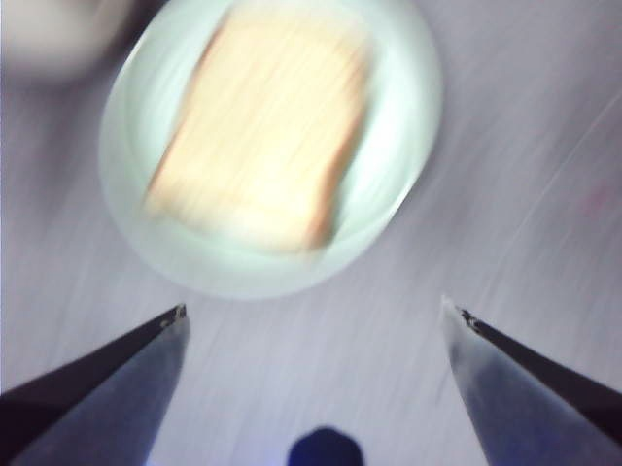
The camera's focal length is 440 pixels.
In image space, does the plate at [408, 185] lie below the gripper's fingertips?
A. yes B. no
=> B
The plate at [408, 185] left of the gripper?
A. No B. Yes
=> A
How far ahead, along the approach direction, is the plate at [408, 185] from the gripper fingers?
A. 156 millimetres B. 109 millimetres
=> B
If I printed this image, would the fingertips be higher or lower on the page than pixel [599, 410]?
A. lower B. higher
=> B
